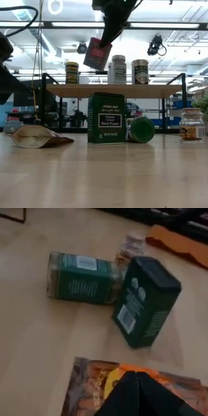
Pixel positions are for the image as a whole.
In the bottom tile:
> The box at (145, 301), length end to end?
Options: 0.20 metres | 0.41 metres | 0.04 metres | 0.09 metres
0.09 metres
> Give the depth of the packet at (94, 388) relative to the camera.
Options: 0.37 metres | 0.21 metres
0.21 metres
